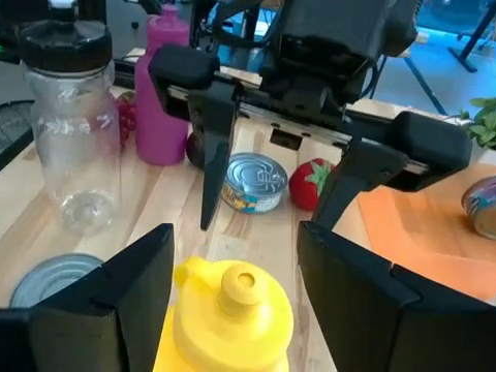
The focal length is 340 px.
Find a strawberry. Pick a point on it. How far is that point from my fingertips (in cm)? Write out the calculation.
Where the fingertips would meet: at (243, 240), depth ≈ 10.9 cm
Strawberry: at (308, 177), depth ≈ 40.3 cm
Ahead = object depth − fingertip depth = 40.3 − 10.9 = 29.4 cm
Right of the fingertips ≈ 10.6 cm
Down from the fingertips ≈ -2.6 cm
Total distance = √(ahead² + right² + down²) = √(29.4² + 10.6² + (-2.6)²) = 31.4 cm
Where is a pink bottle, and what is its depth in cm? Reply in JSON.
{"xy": [161, 135], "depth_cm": 43.4}
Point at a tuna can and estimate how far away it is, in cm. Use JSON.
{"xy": [255, 180], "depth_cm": 42.1}
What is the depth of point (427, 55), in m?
3.90
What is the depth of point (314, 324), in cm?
32.0
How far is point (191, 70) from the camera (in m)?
0.20
